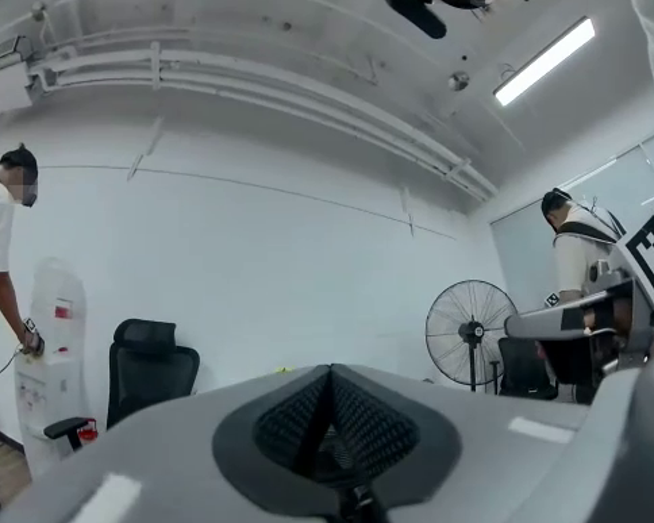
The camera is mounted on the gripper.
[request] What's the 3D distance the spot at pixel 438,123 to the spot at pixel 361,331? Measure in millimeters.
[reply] ~2680 mm
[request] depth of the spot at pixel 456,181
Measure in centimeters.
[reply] ~233.8 cm
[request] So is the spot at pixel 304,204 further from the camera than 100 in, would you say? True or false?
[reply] False
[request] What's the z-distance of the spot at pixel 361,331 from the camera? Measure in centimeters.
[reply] ~150.0 cm
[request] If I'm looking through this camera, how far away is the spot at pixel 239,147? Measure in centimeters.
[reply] ~164.5 cm
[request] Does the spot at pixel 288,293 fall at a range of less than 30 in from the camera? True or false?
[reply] False
